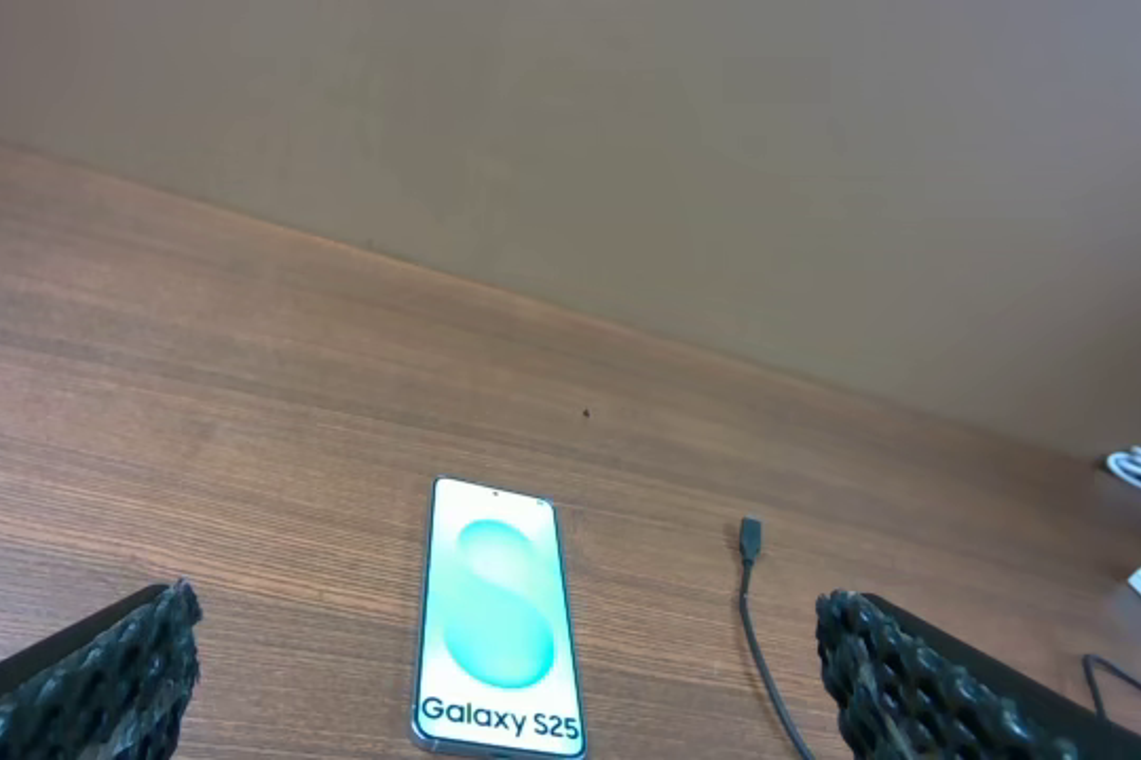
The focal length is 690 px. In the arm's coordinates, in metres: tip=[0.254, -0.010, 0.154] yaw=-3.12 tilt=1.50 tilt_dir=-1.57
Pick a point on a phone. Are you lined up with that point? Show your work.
Phone: at (499, 682)
Spot straight below the gripper: below the image
Gap right in the image ≈ 0.046 m
Gap up in the image ≈ 0.111 m
Image right, in the arm's axes = (cos(yaw), sin(yaw)) = (cos(-3.12), sin(-3.12)) = (-1.000, -0.022)
Image up, in the arm's axes = (-sin(yaw), cos(yaw)) = (0.022, -1.000)
Move = gap right × image right + gap up × image up = 0.046 × (-1.000, -0.022) + 0.111 × (0.022, -1.000) = (-0.044, -0.112) m
Goal = tip + move = (0.254, -0.010) + (-0.044, -0.112) = (0.210, -0.122) m
Length of the move = √((-0.044)² + (-0.112)²) = 0.120 m
Lined up (within 0.02 m)? 0.120 ≥ 0.02, so no
